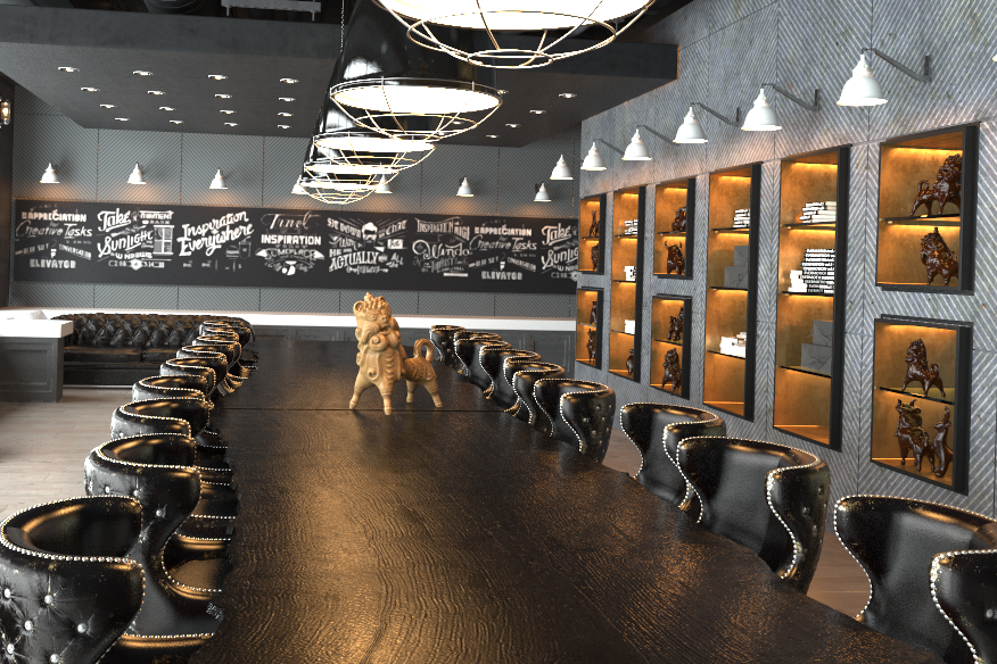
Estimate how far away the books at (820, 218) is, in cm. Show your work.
Edge pixels: (800, 220), (835, 217)
Physical size ≈ 23.3 cm
Apparent size = √((835 − 800)² + (220 − 217)²) = 35 px
Focal length ≈ 1010 px
Distance = focal length × physical size ÷ apparent size = 1010 × 23.3 ÷ 35 = 672.4 cm
